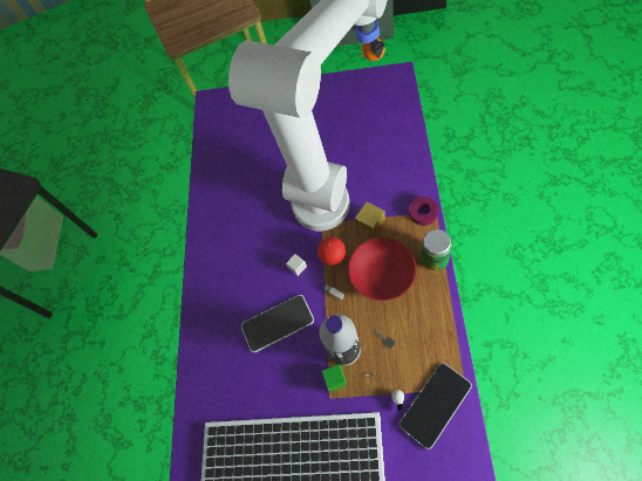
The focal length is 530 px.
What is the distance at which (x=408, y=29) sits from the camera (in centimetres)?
269.1

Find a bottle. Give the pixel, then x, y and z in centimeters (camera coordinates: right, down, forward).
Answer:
(340, 339), at (3.6, 18.4, 100.7)

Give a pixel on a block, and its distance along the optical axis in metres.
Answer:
(370,218), 1.237 metres

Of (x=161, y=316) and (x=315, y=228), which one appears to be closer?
(x=315, y=228)

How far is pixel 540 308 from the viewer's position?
201.9cm

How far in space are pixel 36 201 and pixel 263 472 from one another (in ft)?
5.765

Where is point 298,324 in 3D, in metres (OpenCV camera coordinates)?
(-0.050, 0.184, 1.193)

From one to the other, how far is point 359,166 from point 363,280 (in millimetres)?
310

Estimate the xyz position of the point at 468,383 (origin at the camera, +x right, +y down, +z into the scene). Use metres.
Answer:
(0.297, 0.286, 1.093)

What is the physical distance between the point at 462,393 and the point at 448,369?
0.175 ft

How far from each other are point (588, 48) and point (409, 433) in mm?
2230

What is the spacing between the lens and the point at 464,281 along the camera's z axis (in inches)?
82.76

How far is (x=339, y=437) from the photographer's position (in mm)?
1080

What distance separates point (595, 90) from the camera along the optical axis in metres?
2.384

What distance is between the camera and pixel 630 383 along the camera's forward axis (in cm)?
187.3

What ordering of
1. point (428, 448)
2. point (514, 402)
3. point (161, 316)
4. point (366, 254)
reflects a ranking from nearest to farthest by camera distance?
point (428, 448) < point (366, 254) < point (514, 402) < point (161, 316)

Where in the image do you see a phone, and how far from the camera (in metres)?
(277, 323), 1.201 metres

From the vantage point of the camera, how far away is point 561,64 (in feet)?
8.100

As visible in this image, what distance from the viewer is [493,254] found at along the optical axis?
2131 millimetres

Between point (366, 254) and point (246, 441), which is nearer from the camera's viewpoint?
point (246, 441)
